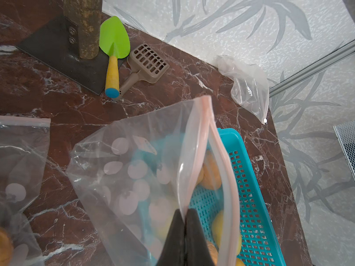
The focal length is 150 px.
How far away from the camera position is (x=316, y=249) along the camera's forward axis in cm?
55.7

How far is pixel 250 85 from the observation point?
1.615 feet

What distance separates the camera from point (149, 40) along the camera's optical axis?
438mm

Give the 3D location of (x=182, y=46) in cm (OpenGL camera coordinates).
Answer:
(1.8, 27.6, -50.4)

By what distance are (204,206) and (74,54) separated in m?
0.416

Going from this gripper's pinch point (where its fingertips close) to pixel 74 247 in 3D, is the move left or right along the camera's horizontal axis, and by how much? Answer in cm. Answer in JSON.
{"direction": "left", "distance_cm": 15.9}

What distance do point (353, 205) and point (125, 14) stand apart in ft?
3.094

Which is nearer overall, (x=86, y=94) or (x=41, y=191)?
(x=41, y=191)

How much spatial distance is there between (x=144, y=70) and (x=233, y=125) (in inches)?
13.31

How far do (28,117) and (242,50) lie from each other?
0.624 m

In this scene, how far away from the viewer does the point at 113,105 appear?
328 millimetres

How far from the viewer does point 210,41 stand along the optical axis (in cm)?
50.6

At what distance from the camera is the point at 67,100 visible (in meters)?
0.288

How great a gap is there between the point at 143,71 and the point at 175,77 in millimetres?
109

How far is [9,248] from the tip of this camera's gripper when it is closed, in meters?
0.228

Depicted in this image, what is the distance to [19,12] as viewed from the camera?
0.960ft

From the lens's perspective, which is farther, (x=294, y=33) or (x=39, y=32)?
(x=294, y=33)

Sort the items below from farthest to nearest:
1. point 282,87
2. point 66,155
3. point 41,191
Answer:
point 282,87 > point 66,155 > point 41,191

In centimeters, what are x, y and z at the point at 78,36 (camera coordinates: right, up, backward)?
(-17.3, 15.9, -27.1)

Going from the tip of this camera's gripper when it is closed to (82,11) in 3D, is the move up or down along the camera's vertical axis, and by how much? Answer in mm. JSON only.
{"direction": "up", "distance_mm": 224}

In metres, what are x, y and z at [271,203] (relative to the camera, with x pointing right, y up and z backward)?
(0.332, -0.230, -0.504)

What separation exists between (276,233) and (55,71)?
714mm

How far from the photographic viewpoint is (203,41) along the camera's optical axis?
504 millimetres

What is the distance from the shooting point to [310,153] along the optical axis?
612 millimetres

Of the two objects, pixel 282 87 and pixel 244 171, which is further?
pixel 282 87

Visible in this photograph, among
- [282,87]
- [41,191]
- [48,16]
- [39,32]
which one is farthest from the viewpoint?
[282,87]

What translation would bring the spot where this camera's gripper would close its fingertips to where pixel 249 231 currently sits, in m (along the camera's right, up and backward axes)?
(0.164, -0.167, -0.245)
